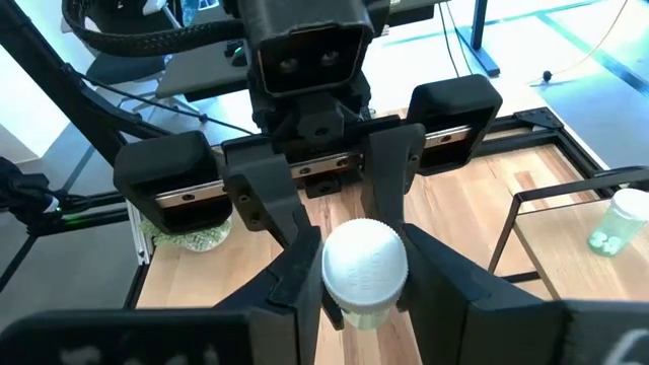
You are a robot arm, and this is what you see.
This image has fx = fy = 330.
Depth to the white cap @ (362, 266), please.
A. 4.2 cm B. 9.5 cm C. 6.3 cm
B
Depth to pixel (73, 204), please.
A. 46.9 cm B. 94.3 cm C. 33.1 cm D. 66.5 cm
D
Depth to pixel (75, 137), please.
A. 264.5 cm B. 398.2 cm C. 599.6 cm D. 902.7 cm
A
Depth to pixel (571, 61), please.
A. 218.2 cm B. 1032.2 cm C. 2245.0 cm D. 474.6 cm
A
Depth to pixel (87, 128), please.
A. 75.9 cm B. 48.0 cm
B
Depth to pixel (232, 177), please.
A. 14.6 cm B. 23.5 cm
A
